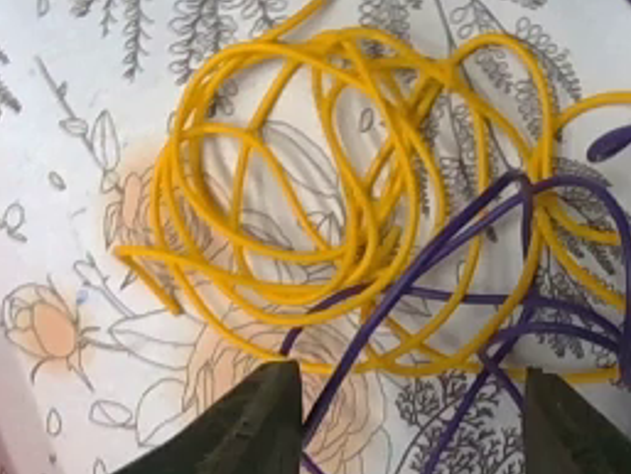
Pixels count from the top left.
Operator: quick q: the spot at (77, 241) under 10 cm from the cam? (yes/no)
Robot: No.
